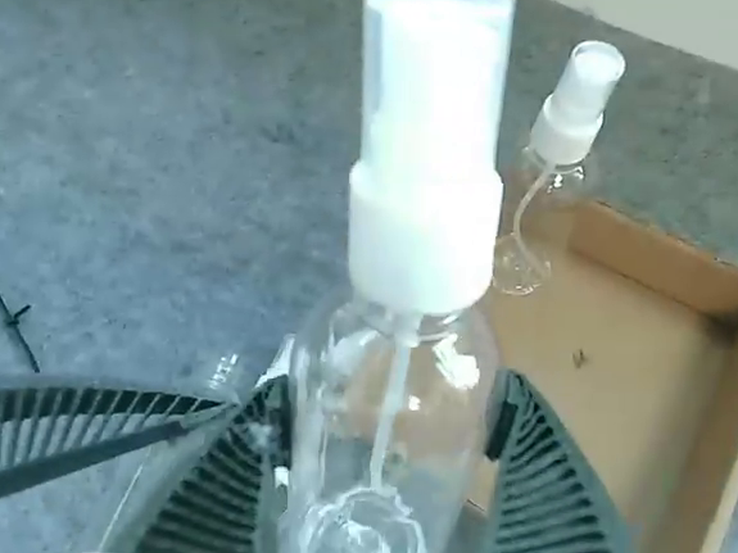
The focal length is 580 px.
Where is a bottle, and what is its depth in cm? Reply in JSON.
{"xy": [548, 186], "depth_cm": 23.6}
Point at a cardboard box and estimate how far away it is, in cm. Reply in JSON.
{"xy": [653, 344], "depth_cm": 29.2}
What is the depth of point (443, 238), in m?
0.087
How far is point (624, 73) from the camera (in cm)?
37.6
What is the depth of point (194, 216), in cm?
32.8
